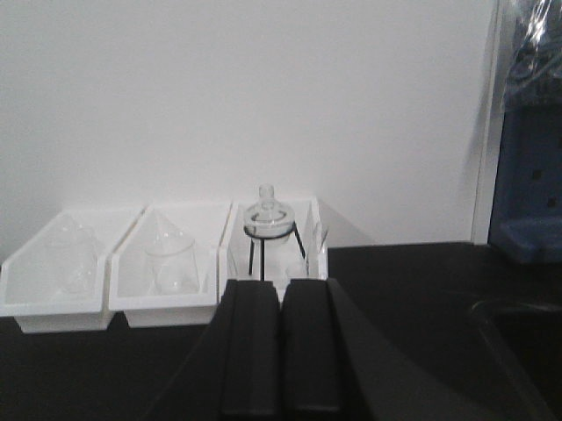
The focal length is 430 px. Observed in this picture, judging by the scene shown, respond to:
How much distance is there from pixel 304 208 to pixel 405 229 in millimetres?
201

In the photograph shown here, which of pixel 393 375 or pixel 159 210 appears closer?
pixel 393 375

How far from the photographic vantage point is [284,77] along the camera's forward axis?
0.716m

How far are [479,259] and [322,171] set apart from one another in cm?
31.4

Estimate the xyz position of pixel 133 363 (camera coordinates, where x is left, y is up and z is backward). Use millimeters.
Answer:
(198, -226, -592)

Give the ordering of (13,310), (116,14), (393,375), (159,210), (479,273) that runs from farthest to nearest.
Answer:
(159,210) → (479,273) → (116,14) → (13,310) → (393,375)

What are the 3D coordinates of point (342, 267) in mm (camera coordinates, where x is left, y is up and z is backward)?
(-110, -127, -774)

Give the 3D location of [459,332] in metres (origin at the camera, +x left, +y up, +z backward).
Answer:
(-0.249, -0.189, -0.608)

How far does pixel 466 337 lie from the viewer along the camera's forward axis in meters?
0.599

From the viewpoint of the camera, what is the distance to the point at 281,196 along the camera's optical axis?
79.9 centimetres

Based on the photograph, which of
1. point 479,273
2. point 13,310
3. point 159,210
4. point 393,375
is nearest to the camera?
point 393,375

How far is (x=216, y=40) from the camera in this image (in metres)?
0.695

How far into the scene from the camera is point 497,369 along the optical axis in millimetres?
546

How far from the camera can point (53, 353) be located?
0.621 m

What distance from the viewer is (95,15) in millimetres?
682

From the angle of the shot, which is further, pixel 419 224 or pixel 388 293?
pixel 419 224

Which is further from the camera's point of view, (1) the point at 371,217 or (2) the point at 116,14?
(1) the point at 371,217

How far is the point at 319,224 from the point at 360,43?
0.297 m

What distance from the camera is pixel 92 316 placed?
64.1 cm

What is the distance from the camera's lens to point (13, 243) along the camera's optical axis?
83.9cm

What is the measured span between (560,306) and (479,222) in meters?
0.204

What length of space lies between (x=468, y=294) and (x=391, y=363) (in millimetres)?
673

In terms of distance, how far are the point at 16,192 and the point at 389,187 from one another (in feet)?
2.226
